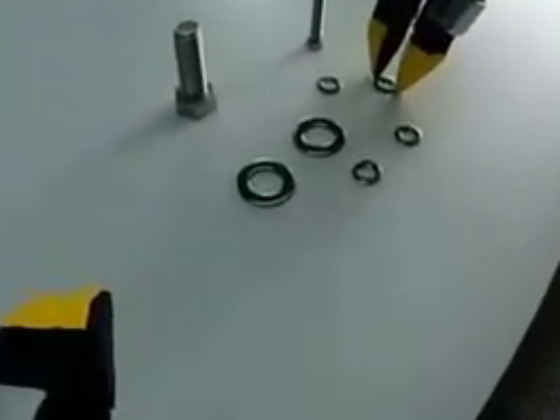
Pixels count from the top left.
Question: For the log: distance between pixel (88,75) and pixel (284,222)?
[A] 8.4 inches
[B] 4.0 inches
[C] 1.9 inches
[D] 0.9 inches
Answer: A

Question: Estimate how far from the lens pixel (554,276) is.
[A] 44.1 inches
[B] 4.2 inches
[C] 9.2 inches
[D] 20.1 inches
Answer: C

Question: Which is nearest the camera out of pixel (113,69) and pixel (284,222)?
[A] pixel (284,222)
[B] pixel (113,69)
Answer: A

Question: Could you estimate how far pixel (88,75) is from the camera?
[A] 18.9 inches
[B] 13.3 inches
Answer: B

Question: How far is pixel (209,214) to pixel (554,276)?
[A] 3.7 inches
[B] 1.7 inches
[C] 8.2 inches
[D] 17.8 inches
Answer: C

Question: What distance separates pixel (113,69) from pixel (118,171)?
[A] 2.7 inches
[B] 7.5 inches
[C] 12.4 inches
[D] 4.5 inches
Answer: D

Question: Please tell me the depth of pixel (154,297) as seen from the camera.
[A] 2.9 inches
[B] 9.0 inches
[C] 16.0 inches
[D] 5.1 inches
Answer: B

